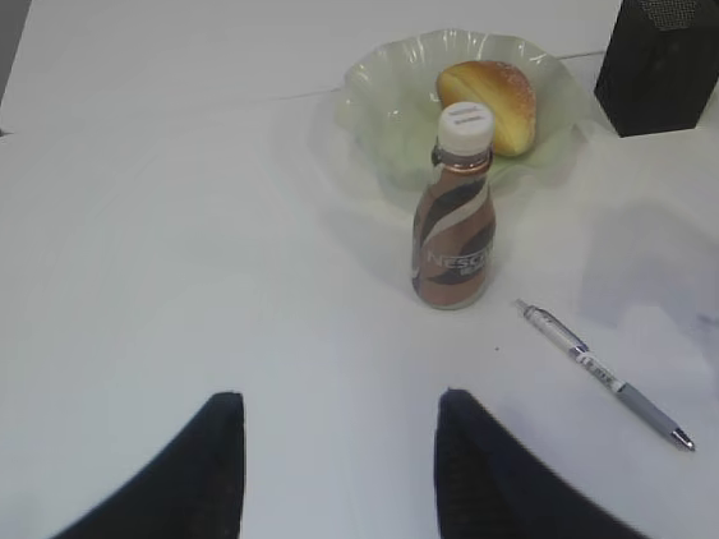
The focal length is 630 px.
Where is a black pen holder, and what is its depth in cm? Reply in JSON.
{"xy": [674, 30], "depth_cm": 49.7}
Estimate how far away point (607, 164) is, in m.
0.56
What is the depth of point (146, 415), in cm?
44.4
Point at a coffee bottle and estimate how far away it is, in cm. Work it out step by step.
Location: (452, 233)
Edge pixels: (419, 203), (491, 207)
Size in the image = sqrt((491 - 419)**2 + (207 - 203)**2) = 72 px
Physical size ~ 4.7 cm
Distance = focal length * physical size / size in the image = 630 * 4.7 / 72 = 41.1 cm
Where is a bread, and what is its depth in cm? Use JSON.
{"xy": [498, 86], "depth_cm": 54.6}
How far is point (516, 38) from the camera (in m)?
0.60
